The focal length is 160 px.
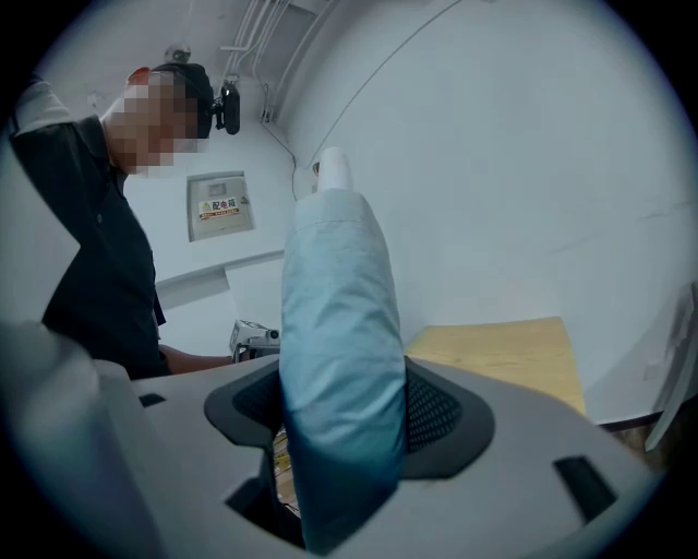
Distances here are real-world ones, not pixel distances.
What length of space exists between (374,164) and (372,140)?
0.141 m

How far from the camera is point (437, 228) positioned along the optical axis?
2.131ft

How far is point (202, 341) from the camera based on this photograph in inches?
32.02

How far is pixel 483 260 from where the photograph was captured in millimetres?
539

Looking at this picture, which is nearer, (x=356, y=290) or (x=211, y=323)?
(x=356, y=290)

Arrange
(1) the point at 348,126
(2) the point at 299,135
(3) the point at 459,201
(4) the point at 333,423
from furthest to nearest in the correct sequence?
1. (2) the point at 299,135
2. (1) the point at 348,126
3. (3) the point at 459,201
4. (4) the point at 333,423

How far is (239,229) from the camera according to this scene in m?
1.013

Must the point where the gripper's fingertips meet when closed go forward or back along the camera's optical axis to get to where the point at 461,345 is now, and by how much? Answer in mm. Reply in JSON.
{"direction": "forward", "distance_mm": 413}

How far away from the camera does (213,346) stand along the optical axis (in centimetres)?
84.9

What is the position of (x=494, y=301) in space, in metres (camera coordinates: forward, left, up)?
(0.535, -0.584, -0.100)

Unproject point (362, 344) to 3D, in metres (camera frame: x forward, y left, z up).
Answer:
(0.066, -0.005, -0.028)

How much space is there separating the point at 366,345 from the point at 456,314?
0.790 metres

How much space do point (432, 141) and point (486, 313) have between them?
0.766 m

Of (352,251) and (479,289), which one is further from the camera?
(479,289)

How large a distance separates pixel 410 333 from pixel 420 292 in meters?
0.273

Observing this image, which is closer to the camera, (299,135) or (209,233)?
(209,233)

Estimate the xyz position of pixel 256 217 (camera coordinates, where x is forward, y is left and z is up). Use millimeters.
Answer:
(1077, 684, 435)

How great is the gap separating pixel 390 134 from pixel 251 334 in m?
0.982

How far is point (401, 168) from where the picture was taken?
681 millimetres

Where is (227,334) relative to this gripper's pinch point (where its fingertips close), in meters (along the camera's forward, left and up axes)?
(0.819, 0.819, -0.335)

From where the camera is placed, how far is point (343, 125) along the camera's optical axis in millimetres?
834

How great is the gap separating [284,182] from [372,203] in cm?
88.0

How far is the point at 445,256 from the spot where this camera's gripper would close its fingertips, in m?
0.707

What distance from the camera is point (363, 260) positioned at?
0.088 m

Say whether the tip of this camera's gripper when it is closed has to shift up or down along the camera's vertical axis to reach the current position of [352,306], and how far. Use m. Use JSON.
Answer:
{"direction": "up", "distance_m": 0.040}

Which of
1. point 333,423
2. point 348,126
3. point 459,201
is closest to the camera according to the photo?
point 333,423

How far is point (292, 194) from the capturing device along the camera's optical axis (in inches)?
49.90
